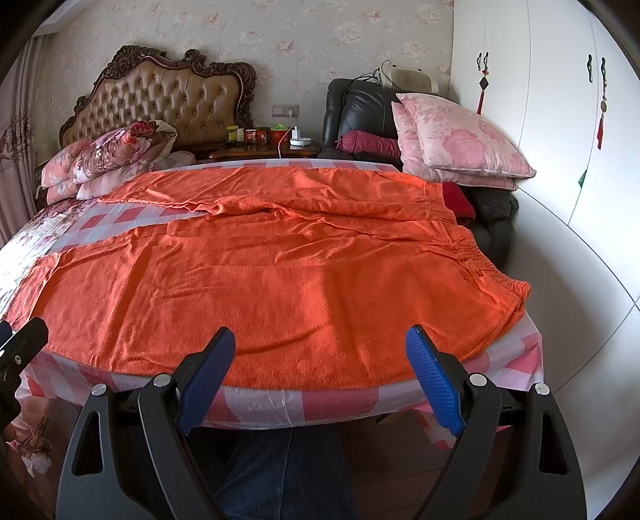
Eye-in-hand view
The spot at (445, 275) appears at a camera distance of 0.24 m.
The depth of the spot at (232, 72) is 1.12 m.
Comparing how far the spot at (204, 89) and the spot at (366, 239) are from the camera, the farther is the spot at (204, 89).
Seen from the camera, the spot at (351, 283) lies at a depth of 0.22 m.
The camera sees the spot at (124, 197) at a depth of 0.41 m.
